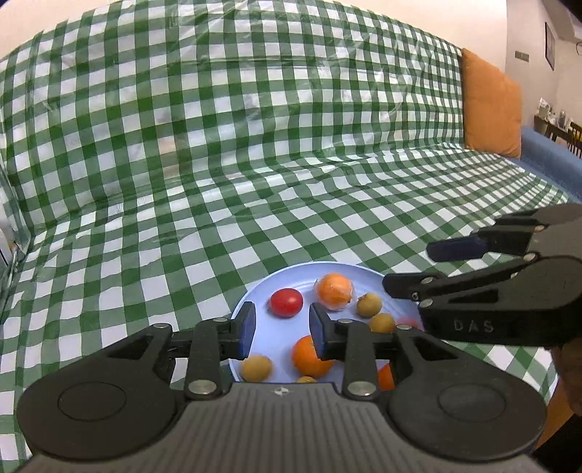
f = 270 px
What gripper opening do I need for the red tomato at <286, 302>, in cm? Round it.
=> Approximately 4 centimetres.
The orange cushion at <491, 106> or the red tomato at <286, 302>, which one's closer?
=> The closer one is the red tomato.
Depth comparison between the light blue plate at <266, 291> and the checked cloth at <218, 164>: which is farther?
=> Farther: the checked cloth
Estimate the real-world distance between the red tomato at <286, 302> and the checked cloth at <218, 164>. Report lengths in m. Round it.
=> Close to 0.37 metres.
